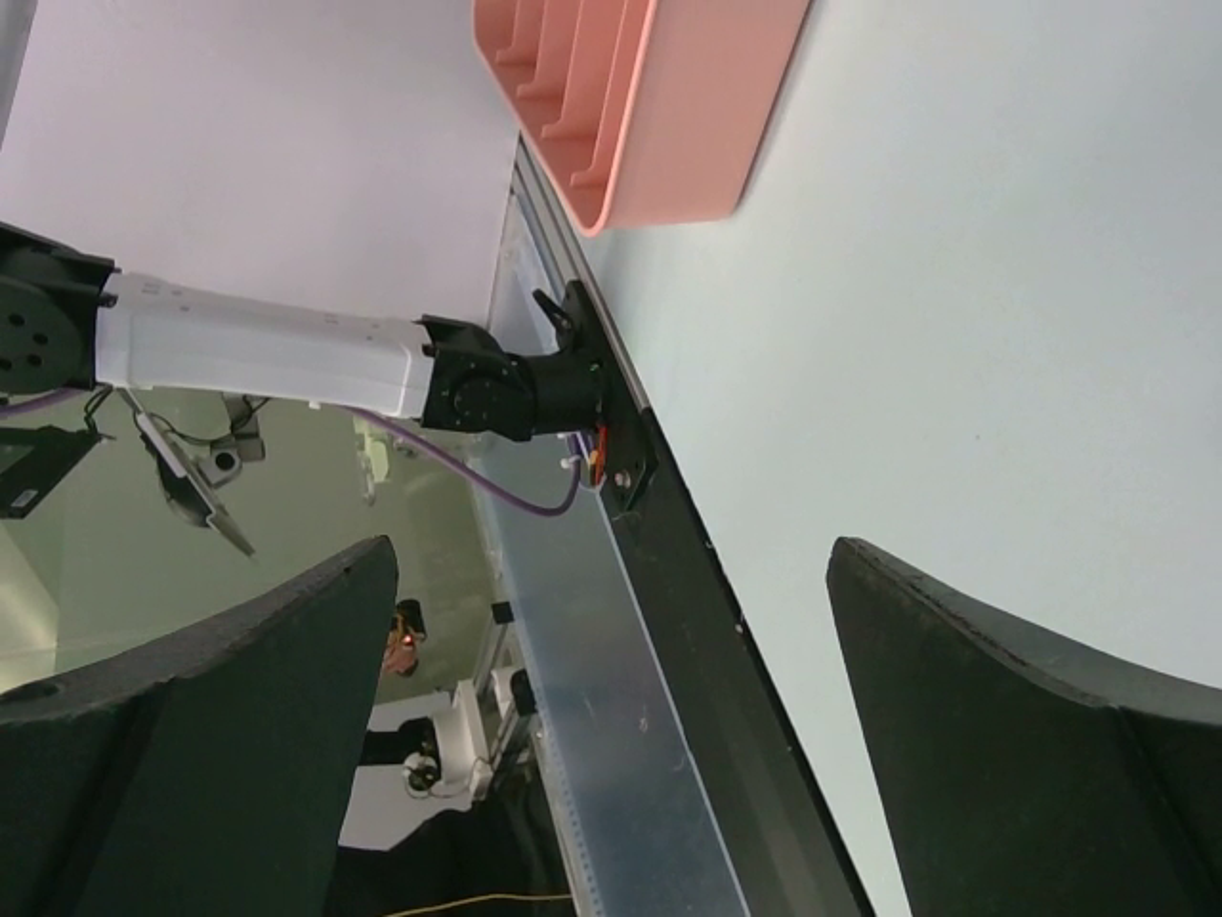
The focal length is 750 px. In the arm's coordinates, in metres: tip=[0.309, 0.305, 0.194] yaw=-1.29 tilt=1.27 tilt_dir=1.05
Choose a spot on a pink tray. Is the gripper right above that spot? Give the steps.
Pink tray: at (642, 100)
Where the gripper would land: (1157, 485)
Offset right in the picture ≈ -0.179 m
Offset up in the picture ≈ 0.154 m
Picture right, in the arm's axes = (cos(yaw), sin(yaw)) = (cos(-1.29), sin(-1.29)) = (0.277, -0.961)
Picture up, in the arm's axes = (-sin(yaw), cos(yaw)) = (0.961, 0.277)
Move = offset right · picture right + offset up · picture up = -0.179 · (0.277, -0.961) + 0.154 · (0.961, 0.277) = (0.098, 0.215) m
New position = tip + move = (0.309, 0.305) + (0.098, 0.215) = (0.407, 0.520) m
Distance to move = √(0.098² + 0.215²) = 0.236 m
Lined up (within 0.02 m)? 0.236 ≥ 0.02, so no
